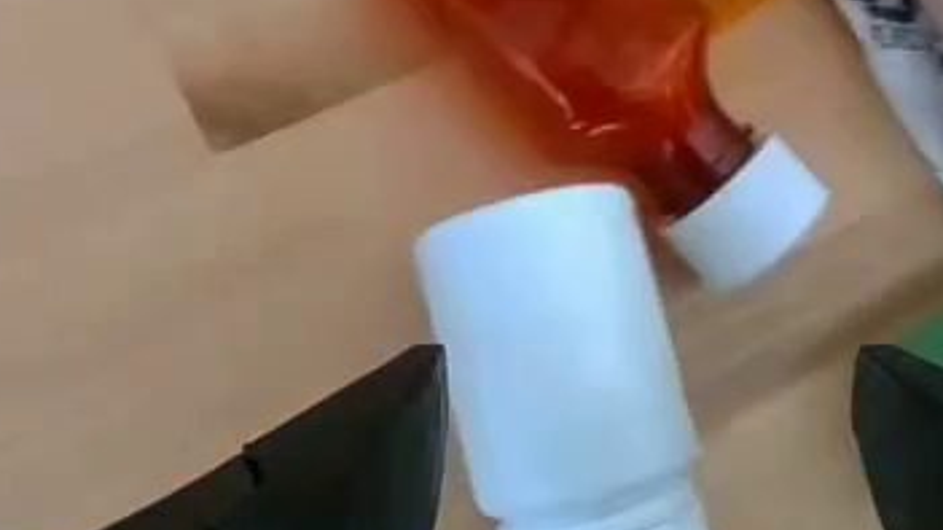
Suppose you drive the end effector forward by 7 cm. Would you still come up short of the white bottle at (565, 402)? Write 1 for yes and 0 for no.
0
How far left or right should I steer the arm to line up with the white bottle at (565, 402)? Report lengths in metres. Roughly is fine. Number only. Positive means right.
-0.01
